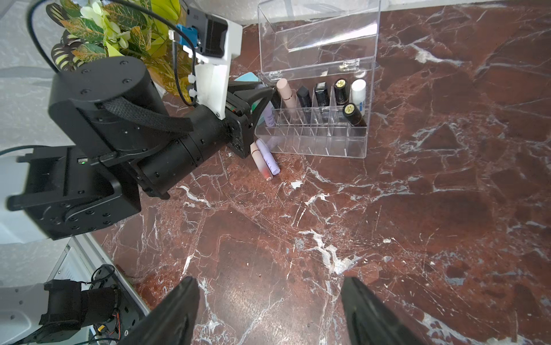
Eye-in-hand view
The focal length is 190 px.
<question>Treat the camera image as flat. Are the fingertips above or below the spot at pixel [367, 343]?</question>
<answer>In the camera image, the fingertips are above the spot at pixel [367, 343].</answer>
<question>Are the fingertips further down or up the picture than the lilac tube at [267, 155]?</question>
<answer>The fingertips are further down in the picture.</answer>
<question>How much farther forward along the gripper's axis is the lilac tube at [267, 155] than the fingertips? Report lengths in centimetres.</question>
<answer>Around 29.2 centimetres forward.</answer>
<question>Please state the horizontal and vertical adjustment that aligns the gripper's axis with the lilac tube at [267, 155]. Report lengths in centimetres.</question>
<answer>Shift 0.7 centimetres to the left and 5.1 centimetres down.</answer>
